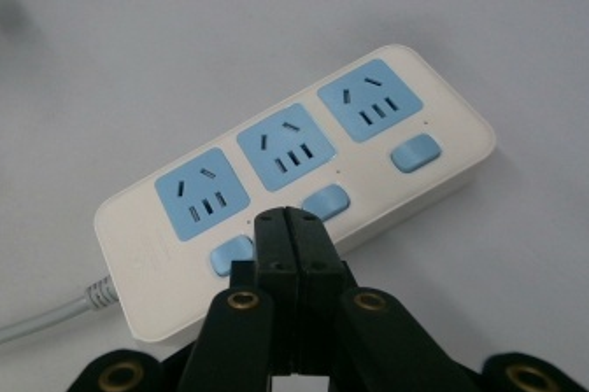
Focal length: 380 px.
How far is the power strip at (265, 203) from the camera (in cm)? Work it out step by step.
Real size ≈ 16.4 cm
Endpoints: (117, 286), (458, 96)
Size in pixels = √((458 - 117)² + (286 - 96)²) = 390 px
Distance = focal length × real size / size in pixels = 380 × 16.4 / 390 = 16.0 cm
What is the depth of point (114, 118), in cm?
23.2
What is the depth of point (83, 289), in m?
0.193
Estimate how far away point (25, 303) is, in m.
0.197
